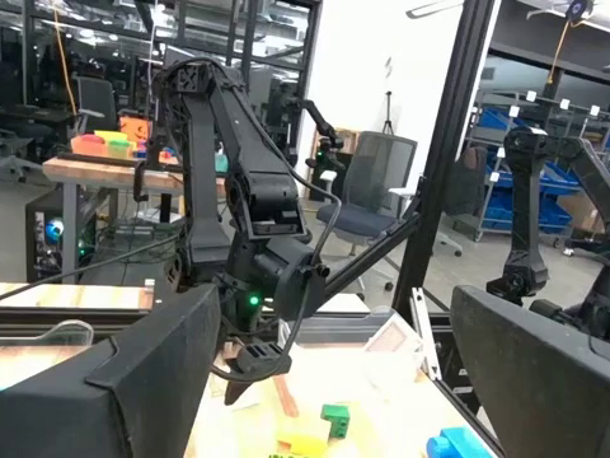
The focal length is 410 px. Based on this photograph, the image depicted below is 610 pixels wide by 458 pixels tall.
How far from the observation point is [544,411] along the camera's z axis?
0.237 feet

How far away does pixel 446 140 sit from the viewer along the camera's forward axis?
0.646 metres

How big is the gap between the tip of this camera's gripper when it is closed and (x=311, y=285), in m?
0.314

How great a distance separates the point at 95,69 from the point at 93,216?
231.0 cm

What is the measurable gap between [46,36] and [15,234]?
1981 mm

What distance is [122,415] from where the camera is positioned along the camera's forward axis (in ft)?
0.197

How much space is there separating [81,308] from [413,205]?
557 millimetres

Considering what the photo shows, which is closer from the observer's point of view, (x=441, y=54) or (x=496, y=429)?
(x=496, y=429)

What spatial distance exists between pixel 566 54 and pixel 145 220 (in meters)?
5.030

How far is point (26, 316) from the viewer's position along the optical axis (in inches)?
23.72

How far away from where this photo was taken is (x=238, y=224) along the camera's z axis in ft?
1.481

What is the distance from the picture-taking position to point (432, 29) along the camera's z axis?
4098 mm

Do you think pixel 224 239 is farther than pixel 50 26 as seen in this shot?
No

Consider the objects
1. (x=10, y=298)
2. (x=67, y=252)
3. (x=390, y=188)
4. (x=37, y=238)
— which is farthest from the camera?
(x=390, y=188)

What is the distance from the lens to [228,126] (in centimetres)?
48.7

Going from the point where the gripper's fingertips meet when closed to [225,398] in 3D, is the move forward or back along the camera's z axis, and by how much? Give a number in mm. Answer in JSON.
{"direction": "forward", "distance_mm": 378}

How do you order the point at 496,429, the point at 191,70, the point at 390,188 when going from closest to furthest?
the point at 496,429 < the point at 191,70 < the point at 390,188

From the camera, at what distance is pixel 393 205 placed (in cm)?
263.3

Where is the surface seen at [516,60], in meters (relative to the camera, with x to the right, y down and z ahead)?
(2.455, -1.955, 4.772)

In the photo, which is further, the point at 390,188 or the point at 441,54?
the point at 441,54

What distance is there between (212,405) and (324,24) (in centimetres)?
436.7

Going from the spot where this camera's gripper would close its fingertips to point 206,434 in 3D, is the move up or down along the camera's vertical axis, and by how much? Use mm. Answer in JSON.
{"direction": "down", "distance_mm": 216}

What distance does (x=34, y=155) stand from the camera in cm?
399.2

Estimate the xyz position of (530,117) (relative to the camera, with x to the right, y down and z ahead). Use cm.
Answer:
(262.5, -129.5, 478.7)

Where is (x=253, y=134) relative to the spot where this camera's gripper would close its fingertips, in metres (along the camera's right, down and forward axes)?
(-0.071, -0.133, 0.382)

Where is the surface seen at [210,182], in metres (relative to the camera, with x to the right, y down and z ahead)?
(-0.135, -0.066, 0.589)

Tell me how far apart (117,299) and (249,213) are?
402 mm
